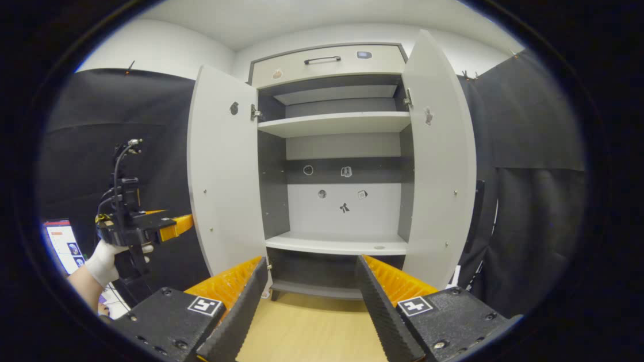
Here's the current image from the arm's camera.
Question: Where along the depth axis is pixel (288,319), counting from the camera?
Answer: About 57.3 cm.

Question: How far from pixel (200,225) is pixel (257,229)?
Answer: About 26.1 cm.

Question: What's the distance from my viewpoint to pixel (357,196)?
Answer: About 82.9 cm.

